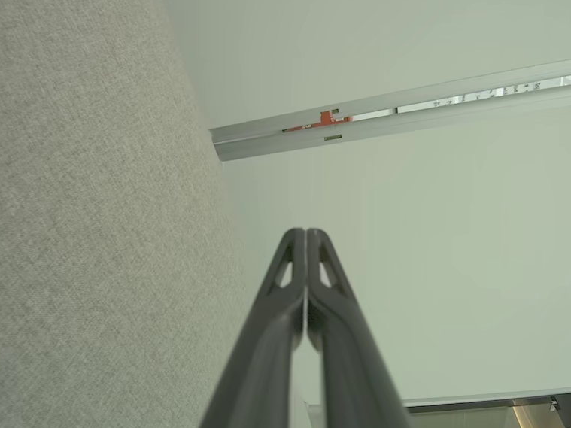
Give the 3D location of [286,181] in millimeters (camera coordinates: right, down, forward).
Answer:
(3, -71, 805)

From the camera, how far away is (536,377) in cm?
103.2

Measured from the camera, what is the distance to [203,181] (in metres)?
0.36

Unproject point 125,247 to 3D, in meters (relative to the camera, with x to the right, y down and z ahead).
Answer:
(-0.100, 0.021, 0.230)

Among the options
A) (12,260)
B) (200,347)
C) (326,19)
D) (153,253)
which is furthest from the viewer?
(326,19)

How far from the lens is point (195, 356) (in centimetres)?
29.2

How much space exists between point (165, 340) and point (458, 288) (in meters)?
0.84

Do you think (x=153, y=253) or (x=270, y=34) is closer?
(x=153, y=253)

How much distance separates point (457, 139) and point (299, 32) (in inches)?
14.36

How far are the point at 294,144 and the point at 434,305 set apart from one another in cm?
56.7

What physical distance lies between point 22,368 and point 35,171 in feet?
0.29

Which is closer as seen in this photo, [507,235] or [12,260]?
[12,260]

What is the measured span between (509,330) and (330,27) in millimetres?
882

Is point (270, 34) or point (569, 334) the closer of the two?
point (270, 34)

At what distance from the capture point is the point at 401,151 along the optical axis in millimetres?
742

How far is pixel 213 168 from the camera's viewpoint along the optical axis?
39.1 cm

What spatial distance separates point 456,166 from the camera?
0.74 metres

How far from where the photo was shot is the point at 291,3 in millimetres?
626

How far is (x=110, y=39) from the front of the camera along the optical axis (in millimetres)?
246

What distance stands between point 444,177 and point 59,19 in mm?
720

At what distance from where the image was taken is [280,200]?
831 mm

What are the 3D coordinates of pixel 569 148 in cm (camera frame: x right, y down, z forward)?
(55.8, -12.9, 69.6)

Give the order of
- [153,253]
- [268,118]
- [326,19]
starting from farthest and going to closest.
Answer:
[268,118]
[326,19]
[153,253]
